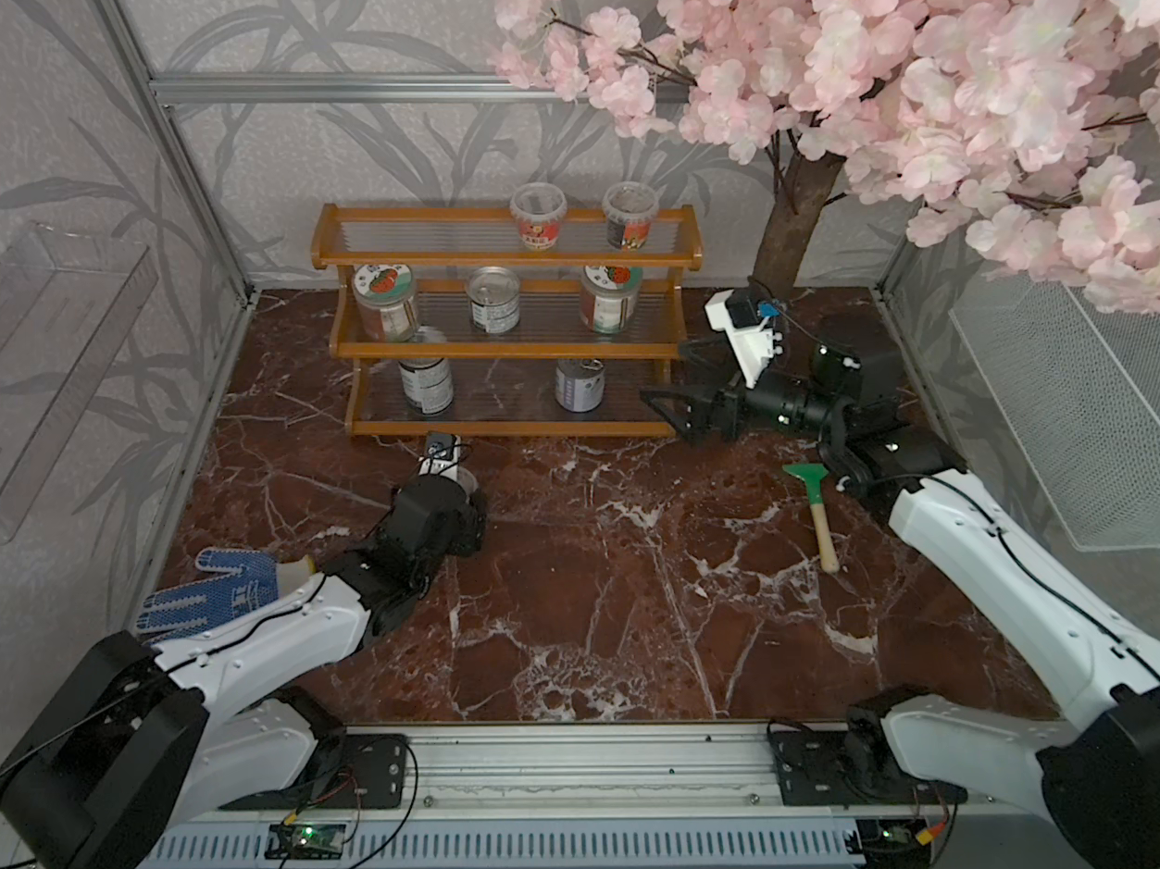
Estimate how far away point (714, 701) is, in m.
0.80
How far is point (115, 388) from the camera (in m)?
0.92
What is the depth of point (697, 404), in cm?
64.0
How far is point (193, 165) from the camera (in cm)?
105.5
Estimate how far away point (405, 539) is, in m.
0.66
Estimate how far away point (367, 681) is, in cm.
81.4
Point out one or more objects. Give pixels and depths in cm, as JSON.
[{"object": "green scraper wooden handle", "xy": [829, 556], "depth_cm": 89.7}]
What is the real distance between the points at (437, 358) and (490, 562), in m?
0.29
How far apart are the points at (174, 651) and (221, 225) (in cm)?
83.6
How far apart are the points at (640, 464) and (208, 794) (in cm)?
65.5
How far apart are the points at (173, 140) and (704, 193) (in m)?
0.83
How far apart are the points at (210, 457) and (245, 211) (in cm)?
41.2
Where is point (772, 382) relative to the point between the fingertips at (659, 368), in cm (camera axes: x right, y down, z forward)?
9.5, 1.0, -7.8
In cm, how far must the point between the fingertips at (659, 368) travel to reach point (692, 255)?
18.7
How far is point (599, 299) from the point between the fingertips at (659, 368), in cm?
20.2
